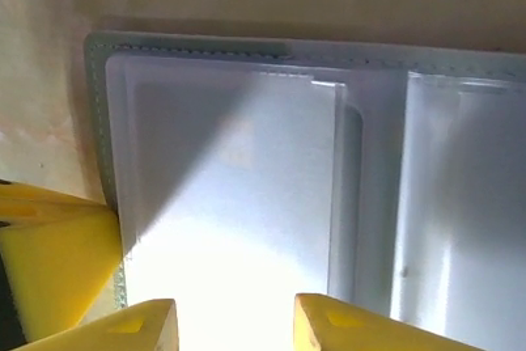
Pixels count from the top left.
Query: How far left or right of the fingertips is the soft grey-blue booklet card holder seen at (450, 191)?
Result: 36 millimeters right
